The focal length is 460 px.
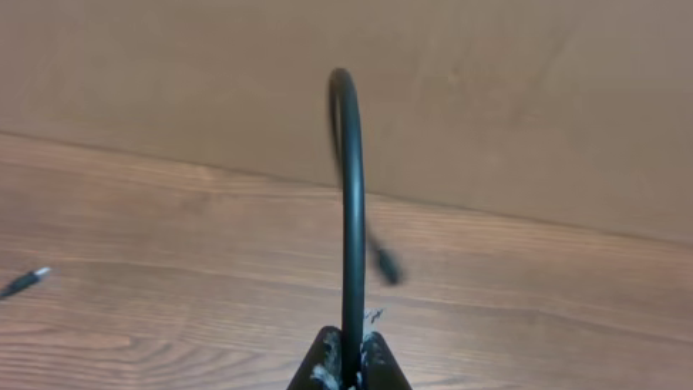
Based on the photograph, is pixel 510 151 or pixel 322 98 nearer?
pixel 322 98

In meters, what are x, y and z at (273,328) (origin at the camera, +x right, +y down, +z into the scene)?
(-0.083, 0.153, 0.536)

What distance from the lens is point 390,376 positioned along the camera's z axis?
72mm

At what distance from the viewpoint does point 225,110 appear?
1.918ft

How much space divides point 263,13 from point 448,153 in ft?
0.97

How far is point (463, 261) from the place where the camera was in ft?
2.11

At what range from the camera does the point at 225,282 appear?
559 millimetres

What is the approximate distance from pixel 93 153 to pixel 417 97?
0.45 m

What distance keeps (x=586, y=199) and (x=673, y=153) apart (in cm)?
12.7

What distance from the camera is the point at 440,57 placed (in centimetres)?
51.0

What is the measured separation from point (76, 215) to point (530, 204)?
62.1cm

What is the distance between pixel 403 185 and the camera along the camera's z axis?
67.4 centimetres

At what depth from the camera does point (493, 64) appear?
0.51 metres

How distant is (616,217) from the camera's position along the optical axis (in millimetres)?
701

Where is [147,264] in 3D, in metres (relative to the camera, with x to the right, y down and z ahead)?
(-0.236, 0.082, 0.555)

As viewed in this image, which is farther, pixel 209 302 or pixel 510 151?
pixel 510 151

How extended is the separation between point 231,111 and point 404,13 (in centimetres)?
24.9

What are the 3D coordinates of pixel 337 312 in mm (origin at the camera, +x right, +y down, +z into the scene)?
(-10, 142, 562)

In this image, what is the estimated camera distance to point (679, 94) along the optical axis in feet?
1.73

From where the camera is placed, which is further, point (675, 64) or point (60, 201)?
point (60, 201)

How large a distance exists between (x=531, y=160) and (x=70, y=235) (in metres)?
0.59
